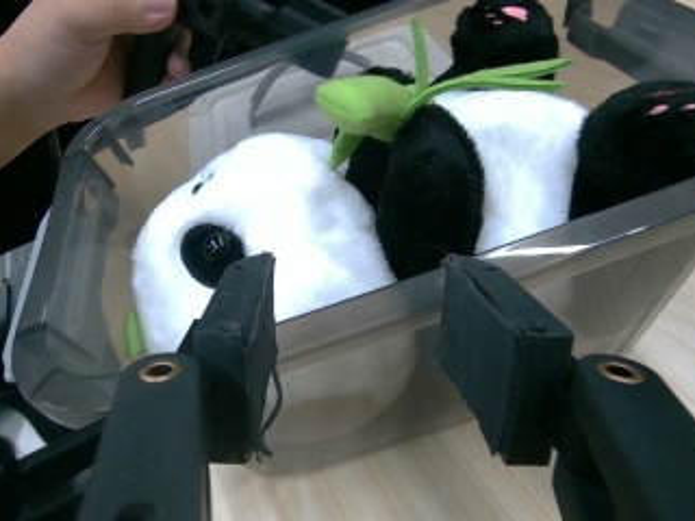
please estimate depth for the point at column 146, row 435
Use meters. Maybe 0.055 meters.
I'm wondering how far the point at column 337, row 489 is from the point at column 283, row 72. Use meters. Around 0.198 meters.
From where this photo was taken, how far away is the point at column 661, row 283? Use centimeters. Its depth is about 17.8 centimeters.
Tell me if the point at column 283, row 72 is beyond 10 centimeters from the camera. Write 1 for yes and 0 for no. 1
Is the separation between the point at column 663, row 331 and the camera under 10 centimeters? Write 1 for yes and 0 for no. 0
